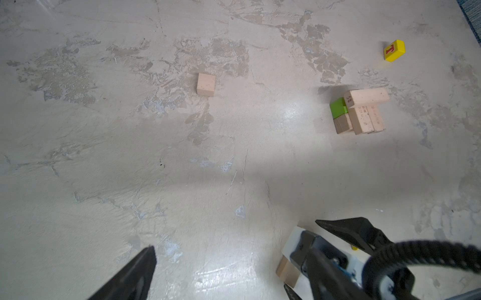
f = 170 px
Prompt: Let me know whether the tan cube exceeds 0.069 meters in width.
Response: no

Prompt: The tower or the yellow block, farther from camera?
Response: yellow block

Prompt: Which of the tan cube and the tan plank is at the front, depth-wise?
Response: tan plank

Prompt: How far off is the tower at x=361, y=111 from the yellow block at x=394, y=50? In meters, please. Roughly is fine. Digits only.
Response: 0.22

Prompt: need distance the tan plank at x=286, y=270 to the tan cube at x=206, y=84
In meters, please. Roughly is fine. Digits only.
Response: 0.29

